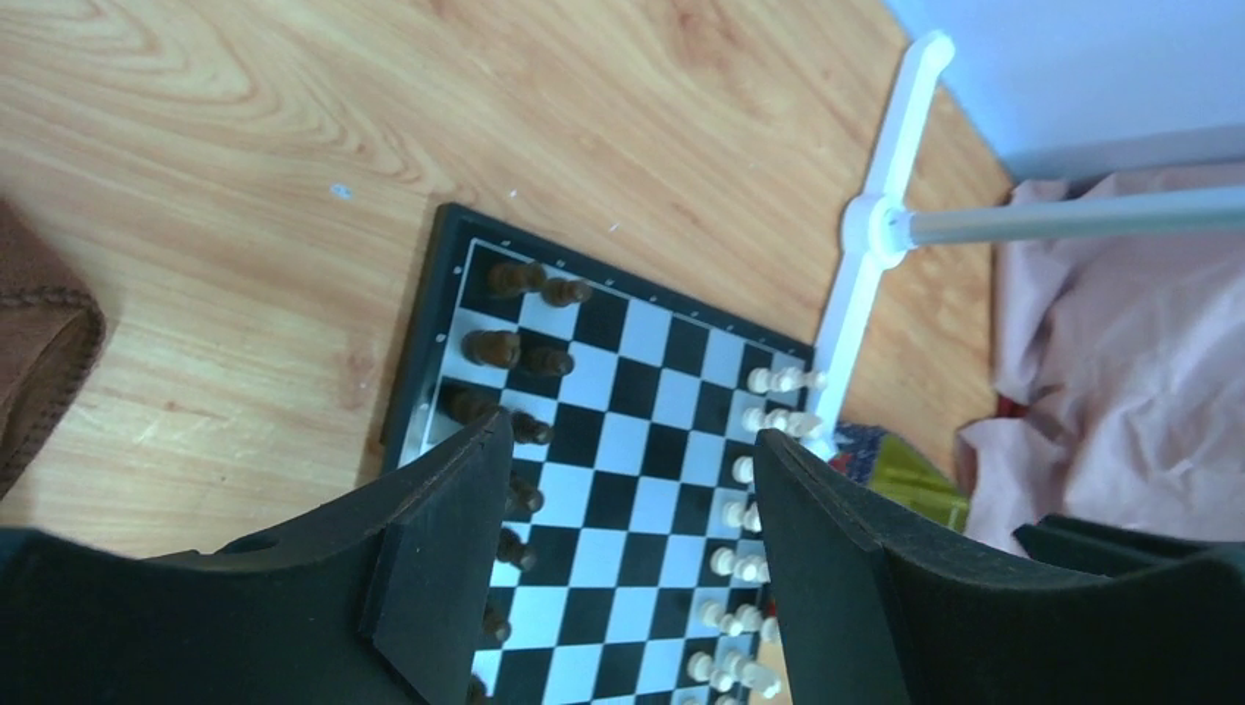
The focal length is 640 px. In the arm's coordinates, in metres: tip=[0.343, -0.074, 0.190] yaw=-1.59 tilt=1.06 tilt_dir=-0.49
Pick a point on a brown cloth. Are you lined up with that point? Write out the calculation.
Brown cloth: pixel (49, 309)
Going straight down, the gripper lands at: (402, 402)
Error right in the picture ≈ -0.115 m
Error up in the picture ≈ 0.031 m
Picture right, in the arm's axes = (cos(yaw), sin(yaw)) = (cos(-1.59), sin(-1.59)) = (-0.019, -1.000)
Picture up, in the arm's axes = (-sin(yaw), cos(yaw)) = (1.000, -0.019)
Move = error right * picture right + error up * picture up = -0.115 * (-0.019, -1.000) + 0.031 * (1.000, -0.019) = (0.033, 0.114) m
New position = tip + move = (0.343, -0.074) + (0.033, 0.114) = (0.376, 0.040) m
Distance to move = sqrt(0.033^2 + 0.114^2) = 0.119 m
Lined up (within 0.02 m)? 0.119 >= 0.02, so no
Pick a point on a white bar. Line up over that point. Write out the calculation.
White bar: pixel (1200, 209)
Going straight down, the gripper lands at: (402, 402)
Error right in the picture ≈ 0.354 m
Error up in the picture ≈ 0.108 m
Picture right, in the arm's axes = (cos(yaw), sin(yaw)) = (cos(-1.59), sin(-1.59)) = (-0.019, -1.000)
Picture up, in the arm's axes = (-sin(yaw), cos(yaw)) = (1.000, -0.019)
Move = error right * picture right + error up * picture up = 0.354 * (-0.019, -1.000) + 0.108 * (1.000, -0.019) = (0.101, -0.356) m
New position = tip + move = (0.343, -0.074) + (0.101, -0.356) = (0.444, -0.430) m
Distance to move = sqrt(0.101^2 + (-0.356)^2) = 0.370 m
Lined up already (within 0.02 m)? 0.370 >= 0.02, so no
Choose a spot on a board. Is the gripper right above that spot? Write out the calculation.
Board: pixel (629, 473)
Going straight down, the gripper lands at: (402, 402)
Error right in the picture ≈ 0.127 m
Error up in the picture ≈ -0.042 m
Picture right, in the arm's axes = (cos(yaw), sin(yaw)) = (cos(-1.59), sin(-1.59)) = (-0.019, -1.000)
Picture up, in the arm's axes = (-sin(yaw), cos(yaw)) = (1.000, -0.019)
Move = error right * picture right + error up * picture up = 0.127 * (-0.019, -1.000) + (-0.042) * (1.000, -0.019) = (-0.044, -0.126) m
New position = tip + move = (0.343, -0.074) + (-0.044, -0.126) = (0.299, -0.200) m
Distance to move = sqrt((-0.044)^2 + (-0.126)^2) = 0.133 m
Lined up (within 0.02 m)? 0.133 >= 0.02, so no
